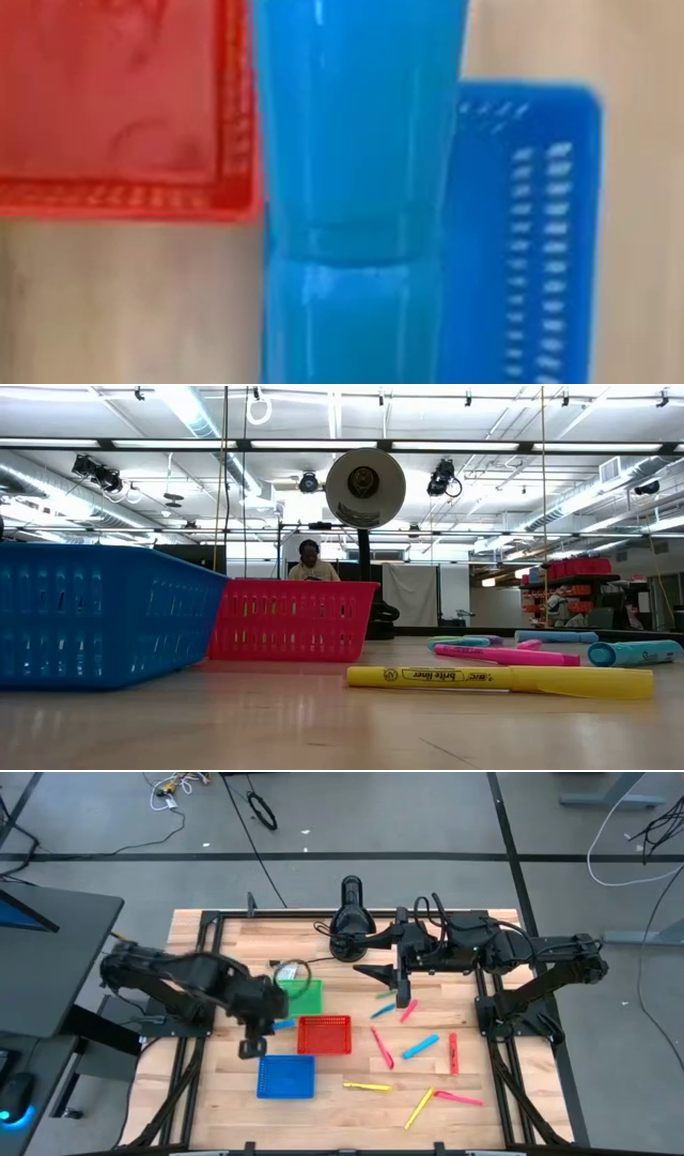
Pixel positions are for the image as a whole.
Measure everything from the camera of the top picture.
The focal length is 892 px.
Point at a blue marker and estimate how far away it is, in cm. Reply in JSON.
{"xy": [356, 218], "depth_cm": 7.5}
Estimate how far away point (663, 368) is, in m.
0.371
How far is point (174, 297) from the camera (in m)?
0.347
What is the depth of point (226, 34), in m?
0.335
